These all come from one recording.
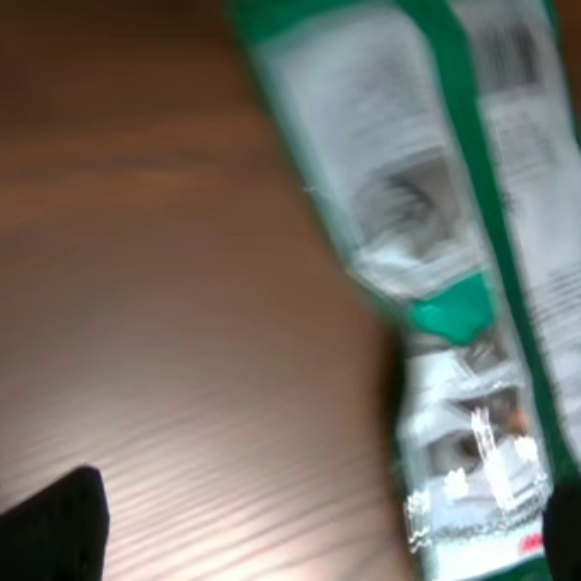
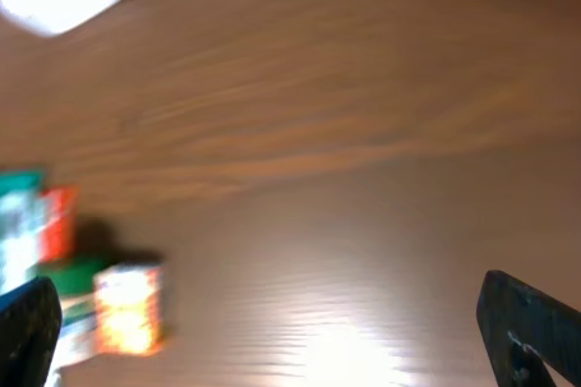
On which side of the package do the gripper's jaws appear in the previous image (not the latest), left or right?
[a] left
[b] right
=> a
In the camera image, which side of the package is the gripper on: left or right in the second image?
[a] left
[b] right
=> b
